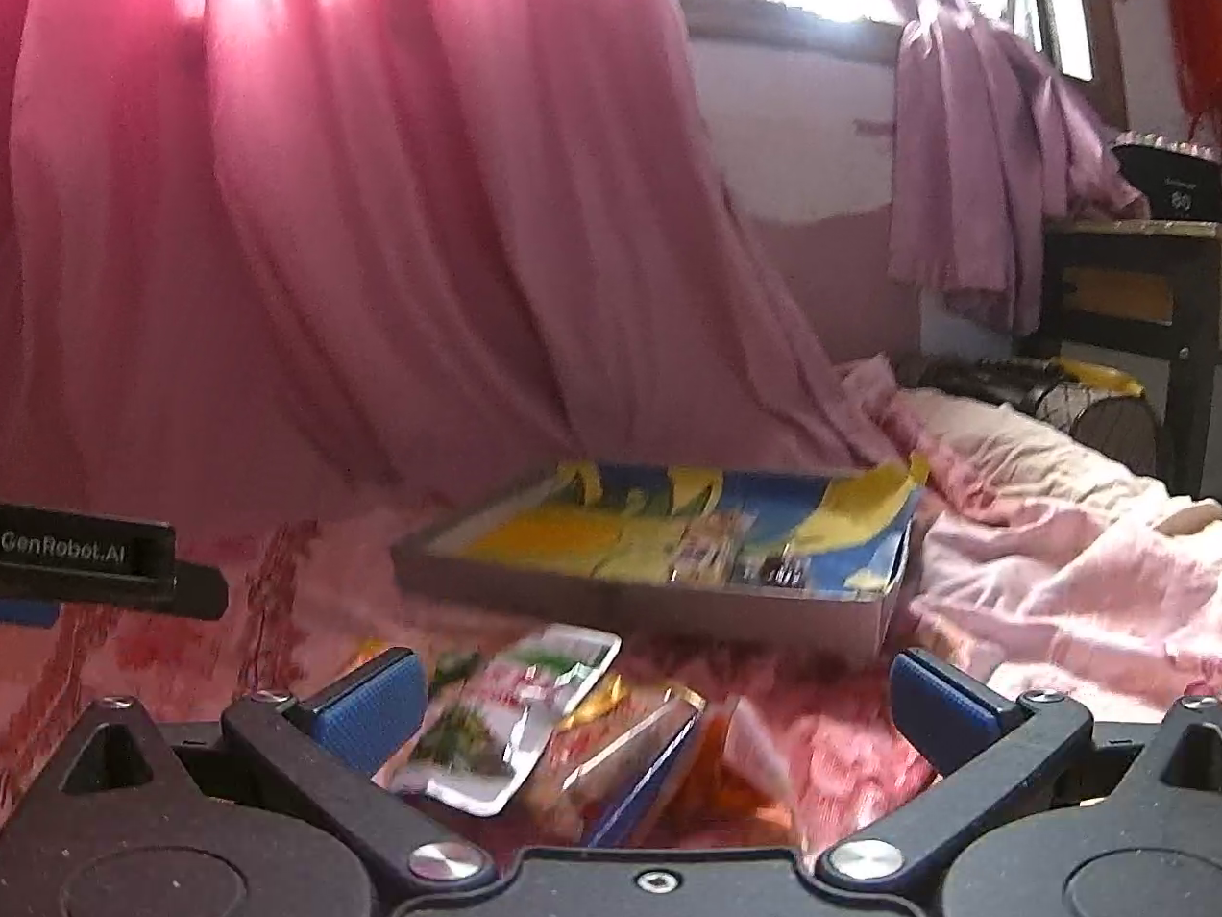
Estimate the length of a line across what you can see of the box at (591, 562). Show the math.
Physical size ≈ 37.5 cm
Endpoints: (395, 565), (907, 559)
Size in pixels = √((907 − 395)² + (565 − 559)²) = 512 px
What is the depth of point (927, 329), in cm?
101.4
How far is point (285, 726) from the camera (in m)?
0.08
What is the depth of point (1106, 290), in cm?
88.2
